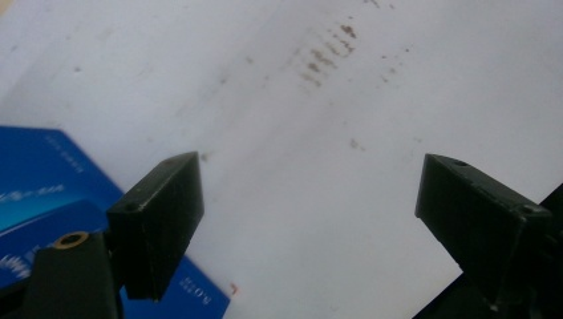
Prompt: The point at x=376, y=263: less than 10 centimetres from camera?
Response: No

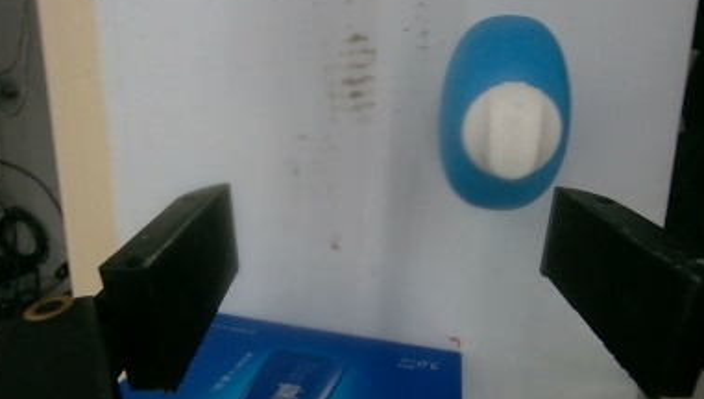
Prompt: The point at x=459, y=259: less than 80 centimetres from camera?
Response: Yes

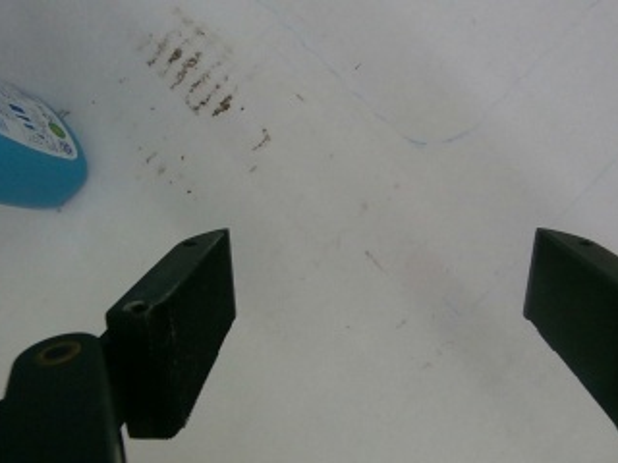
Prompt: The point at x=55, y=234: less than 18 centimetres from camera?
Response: No

